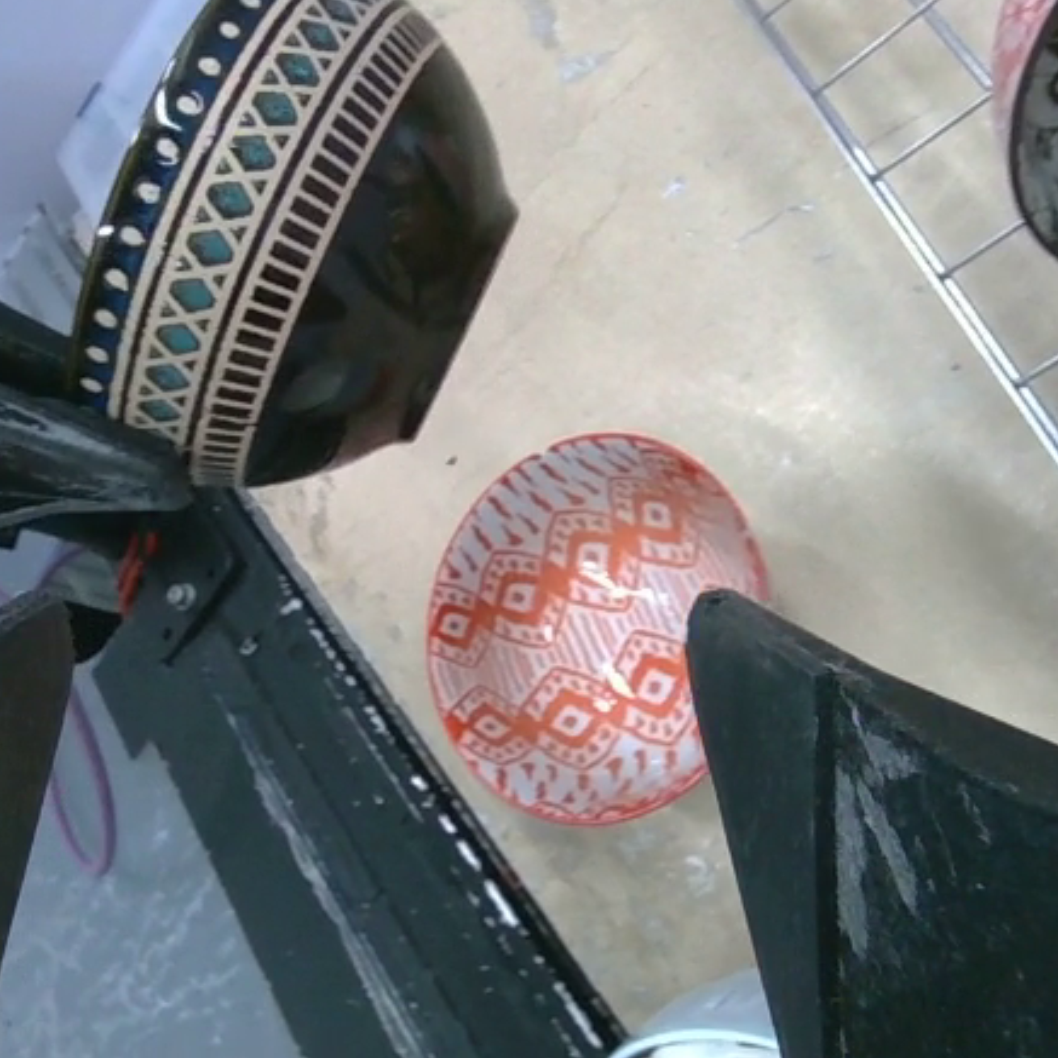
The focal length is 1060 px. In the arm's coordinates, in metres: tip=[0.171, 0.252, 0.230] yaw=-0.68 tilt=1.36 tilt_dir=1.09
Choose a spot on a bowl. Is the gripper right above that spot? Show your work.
Bowl: pixel (601, 533)
Spot straight below the gripper: (897, 764)
Gap right in the image: about -0.078 m
Gap up in the image: about 0.084 m
Image right, in the arm's axes = (cos(yaw), sin(yaw)) = (cos(-0.68), sin(-0.68)) = (0.778, -0.629)
Image up, in the arm's axes = (-sin(yaw), cos(yaw)) = (0.629, 0.778)
Move = gap right * image right + gap up * image up = -0.078 * (0.778, -0.629) + 0.084 * (0.629, 0.778) = (-0.008, 0.114) m
New position = tip + move = (0.171, 0.252) + (-0.008, 0.114) = (0.163, 0.366) m
Length of the move = sqrt((-0.008)^2 + 0.114^2) = 0.114 m
Lined up (within 0.02 m)? 0.114 >= 0.02, so no
